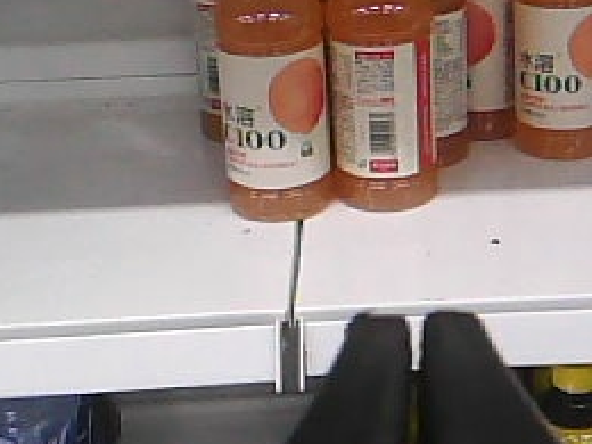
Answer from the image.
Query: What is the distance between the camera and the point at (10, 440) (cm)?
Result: 78.0 centimetres
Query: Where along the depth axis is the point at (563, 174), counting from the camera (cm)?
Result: 70.7 centimetres
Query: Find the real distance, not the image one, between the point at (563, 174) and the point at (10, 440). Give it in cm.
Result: 40.0 centimetres
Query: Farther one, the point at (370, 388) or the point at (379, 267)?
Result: The point at (379, 267)
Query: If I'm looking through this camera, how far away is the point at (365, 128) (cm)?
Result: 65.3 centimetres
